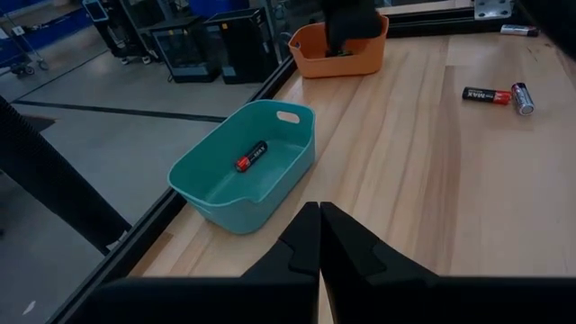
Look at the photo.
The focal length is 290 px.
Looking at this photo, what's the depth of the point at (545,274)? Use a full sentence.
Seen from the camera, the point at (545,274) lies at a depth of 20.2 centimetres.
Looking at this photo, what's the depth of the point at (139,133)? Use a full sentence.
Seen from the camera, the point at (139,133) lies at a depth of 223.7 centimetres.
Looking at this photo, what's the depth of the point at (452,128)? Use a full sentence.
Seen from the camera, the point at (452,128) lies at a depth of 33.1 centimetres.
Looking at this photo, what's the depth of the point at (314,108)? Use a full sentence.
Seen from the camera, the point at (314,108) lies at a depth of 42.5 centimetres.
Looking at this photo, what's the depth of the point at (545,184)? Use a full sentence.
Seen from the camera, the point at (545,184) lies at a depth of 25.3 centimetres.
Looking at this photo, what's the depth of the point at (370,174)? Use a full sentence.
Seen from the camera, the point at (370,174) lies at a depth of 30.9 centimetres.
